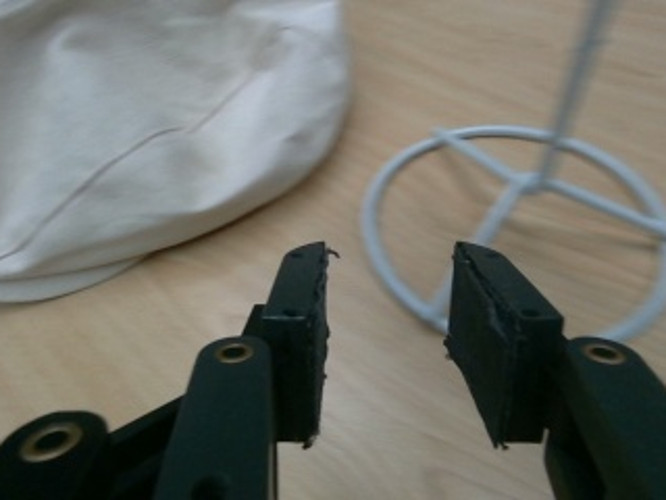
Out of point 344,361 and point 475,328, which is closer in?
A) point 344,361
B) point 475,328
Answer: B) point 475,328
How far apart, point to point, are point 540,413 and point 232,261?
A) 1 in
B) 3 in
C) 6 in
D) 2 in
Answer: C) 6 in
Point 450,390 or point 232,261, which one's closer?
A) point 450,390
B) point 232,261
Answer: A) point 450,390
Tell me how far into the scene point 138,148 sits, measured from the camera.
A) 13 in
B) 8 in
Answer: B) 8 in
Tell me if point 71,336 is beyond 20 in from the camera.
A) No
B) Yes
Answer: A) No
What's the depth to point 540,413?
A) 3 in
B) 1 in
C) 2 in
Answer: A) 3 in
